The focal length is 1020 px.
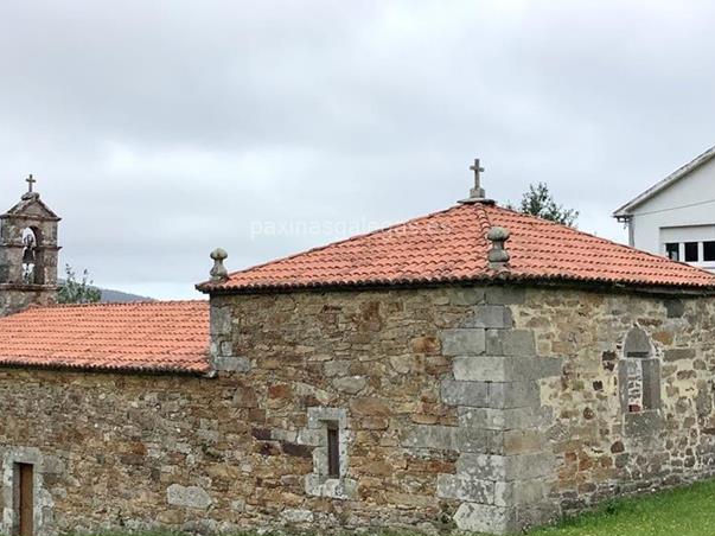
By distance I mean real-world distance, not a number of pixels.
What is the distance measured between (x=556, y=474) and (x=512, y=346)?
168cm

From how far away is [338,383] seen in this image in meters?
12.7

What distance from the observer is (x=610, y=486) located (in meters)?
12.6

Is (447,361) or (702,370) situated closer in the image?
(447,361)

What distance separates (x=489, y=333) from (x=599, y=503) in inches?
108

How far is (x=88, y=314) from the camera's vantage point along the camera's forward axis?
19.6 m

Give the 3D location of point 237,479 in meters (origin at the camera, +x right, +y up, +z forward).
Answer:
(-1.62, -2.86, 13.83)

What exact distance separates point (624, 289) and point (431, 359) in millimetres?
2806

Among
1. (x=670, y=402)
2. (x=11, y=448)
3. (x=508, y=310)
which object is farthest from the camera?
(x=11, y=448)

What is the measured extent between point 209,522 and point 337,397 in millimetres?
2940

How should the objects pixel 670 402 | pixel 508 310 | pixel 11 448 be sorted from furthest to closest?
pixel 11 448 > pixel 670 402 > pixel 508 310

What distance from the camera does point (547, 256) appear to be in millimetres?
12668

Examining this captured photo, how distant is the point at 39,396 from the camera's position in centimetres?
1669

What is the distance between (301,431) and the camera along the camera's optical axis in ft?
43.0

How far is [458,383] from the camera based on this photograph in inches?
458

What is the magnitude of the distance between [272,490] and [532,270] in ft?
15.2

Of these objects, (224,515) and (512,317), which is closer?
(512,317)

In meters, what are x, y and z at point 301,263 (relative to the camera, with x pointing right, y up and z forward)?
(-0.75, 0.06, 13.65)

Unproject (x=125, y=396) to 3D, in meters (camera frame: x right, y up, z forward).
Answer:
(-3.48, -1.93, 15.28)

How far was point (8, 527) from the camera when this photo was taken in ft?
55.8

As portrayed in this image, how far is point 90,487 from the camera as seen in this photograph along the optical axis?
1567 centimetres

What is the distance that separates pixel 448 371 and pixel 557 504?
199cm

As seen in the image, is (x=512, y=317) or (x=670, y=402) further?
(x=670, y=402)
